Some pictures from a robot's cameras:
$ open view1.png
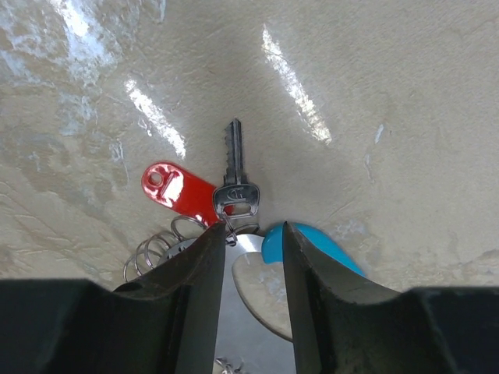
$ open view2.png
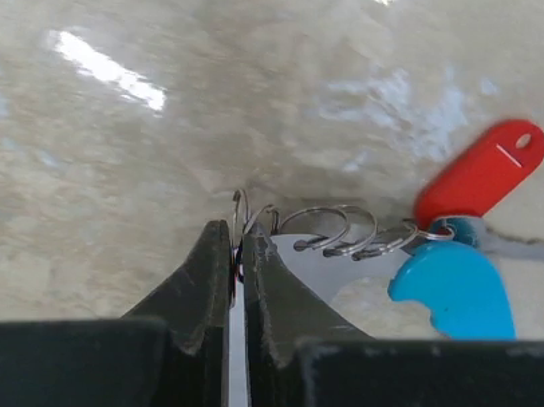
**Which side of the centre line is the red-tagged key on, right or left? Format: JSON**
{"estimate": "right"}

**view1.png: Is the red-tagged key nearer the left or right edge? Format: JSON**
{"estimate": "left"}

